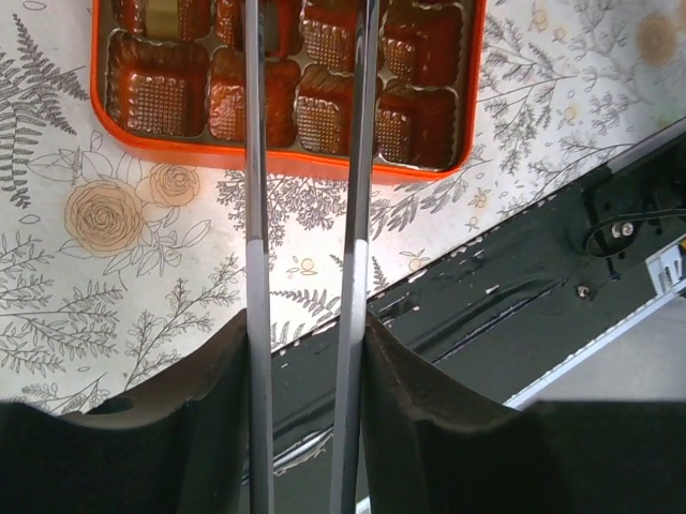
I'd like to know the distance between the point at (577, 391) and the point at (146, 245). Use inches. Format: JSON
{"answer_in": 13.1}
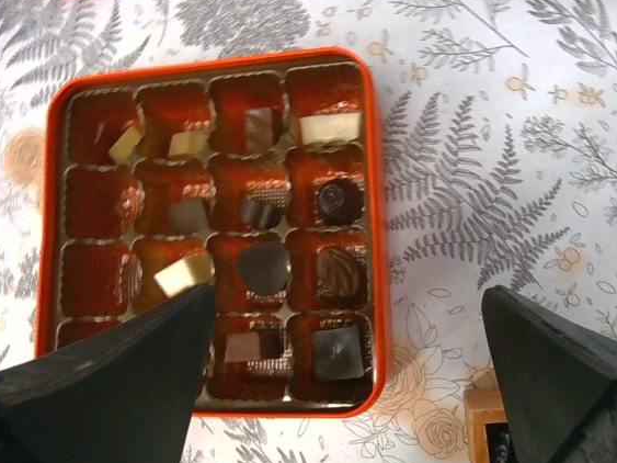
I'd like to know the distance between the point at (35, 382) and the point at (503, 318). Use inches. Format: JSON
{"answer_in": 4.2}
